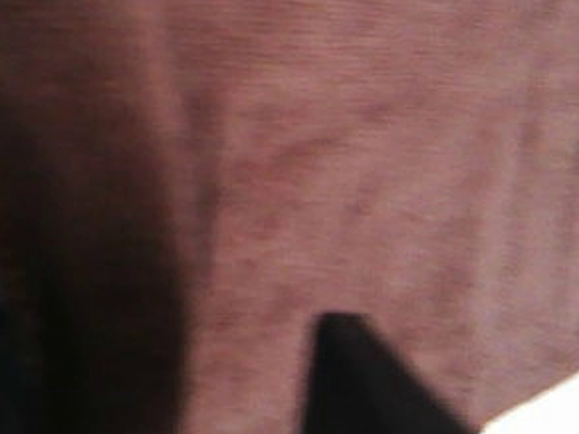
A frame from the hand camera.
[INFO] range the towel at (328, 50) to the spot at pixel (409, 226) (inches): 2.0
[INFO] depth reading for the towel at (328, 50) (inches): 6.6
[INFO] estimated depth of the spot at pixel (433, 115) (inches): 7.9
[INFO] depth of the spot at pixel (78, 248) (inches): 5.2
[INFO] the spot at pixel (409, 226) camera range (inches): 8.0
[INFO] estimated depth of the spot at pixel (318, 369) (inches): 4.4
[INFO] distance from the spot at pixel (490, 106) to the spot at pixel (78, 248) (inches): 4.6
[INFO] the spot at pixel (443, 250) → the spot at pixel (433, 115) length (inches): 1.3
